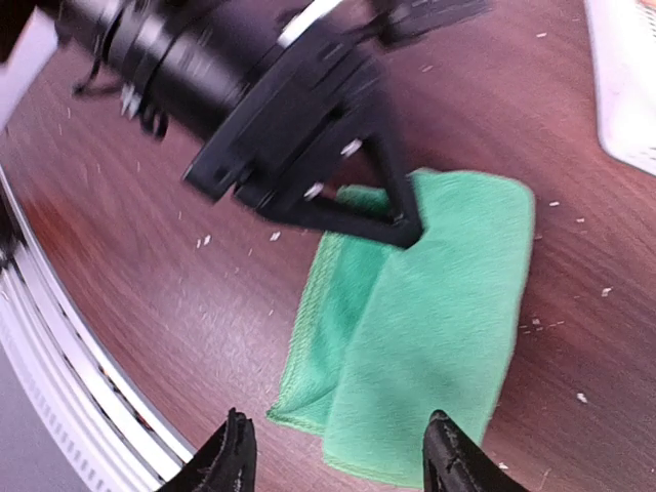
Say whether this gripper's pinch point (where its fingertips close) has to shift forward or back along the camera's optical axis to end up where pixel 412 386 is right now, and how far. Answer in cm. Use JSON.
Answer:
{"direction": "forward", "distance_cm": 5.0}

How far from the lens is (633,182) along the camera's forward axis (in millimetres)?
180

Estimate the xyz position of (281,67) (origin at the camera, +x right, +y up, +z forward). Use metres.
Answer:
(-0.014, 0.049, 0.087)

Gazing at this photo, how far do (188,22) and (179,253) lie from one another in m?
0.173

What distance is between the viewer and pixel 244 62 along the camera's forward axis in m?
0.102

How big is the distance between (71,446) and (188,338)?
0.181 m

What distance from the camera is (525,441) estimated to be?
0.165 m

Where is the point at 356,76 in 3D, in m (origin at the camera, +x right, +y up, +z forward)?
(0.007, 0.051, 0.097)

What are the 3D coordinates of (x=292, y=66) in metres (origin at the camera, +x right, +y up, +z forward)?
(-0.011, 0.050, 0.088)

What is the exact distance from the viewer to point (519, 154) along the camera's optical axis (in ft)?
0.661

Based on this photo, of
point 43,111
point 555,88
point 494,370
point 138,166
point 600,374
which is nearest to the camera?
point 494,370

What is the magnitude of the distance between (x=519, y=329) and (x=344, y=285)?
0.107 metres

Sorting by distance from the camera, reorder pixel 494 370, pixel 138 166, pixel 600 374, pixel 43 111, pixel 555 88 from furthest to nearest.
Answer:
pixel 43 111 > pixel 138 166 > pixel 555 88 > pixel 600 374 > pixel 494 370

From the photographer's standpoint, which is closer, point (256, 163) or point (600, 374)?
point (256, 163)

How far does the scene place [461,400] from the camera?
0.136 meters

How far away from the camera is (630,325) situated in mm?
164

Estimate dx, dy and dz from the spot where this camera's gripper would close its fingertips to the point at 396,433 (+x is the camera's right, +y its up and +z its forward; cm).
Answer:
(2.6, -2.9, 4.5)

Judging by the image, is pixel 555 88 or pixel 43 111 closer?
pixel 555 88

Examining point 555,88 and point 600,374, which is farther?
point 555,88

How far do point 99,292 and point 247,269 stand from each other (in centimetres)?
14.2

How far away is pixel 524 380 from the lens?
0.174 m

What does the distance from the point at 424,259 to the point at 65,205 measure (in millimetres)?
333

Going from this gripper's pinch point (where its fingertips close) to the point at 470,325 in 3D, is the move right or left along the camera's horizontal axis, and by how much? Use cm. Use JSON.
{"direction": "right", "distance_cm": 6.0}

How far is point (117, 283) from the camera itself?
0.788 feet

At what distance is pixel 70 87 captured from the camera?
1.042 ft

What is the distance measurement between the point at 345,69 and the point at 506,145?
157 millimetres

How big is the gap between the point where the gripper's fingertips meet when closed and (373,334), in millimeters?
65
